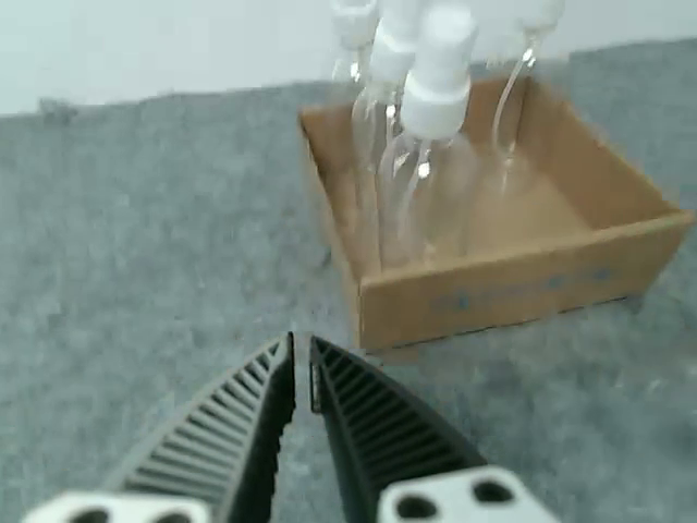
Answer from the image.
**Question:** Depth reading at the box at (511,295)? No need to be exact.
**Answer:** 10 inches

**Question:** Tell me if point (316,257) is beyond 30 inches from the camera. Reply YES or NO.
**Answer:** NO

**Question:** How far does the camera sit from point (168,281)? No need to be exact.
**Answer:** 12 inches

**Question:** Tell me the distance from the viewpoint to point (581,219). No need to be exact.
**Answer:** 13 inches

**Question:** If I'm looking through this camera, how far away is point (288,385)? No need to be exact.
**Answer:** 5 inches

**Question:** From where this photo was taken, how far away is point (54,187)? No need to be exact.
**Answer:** 15 inches

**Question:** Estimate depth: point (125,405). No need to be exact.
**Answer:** 10 inches

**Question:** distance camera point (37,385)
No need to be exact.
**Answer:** 10 inches

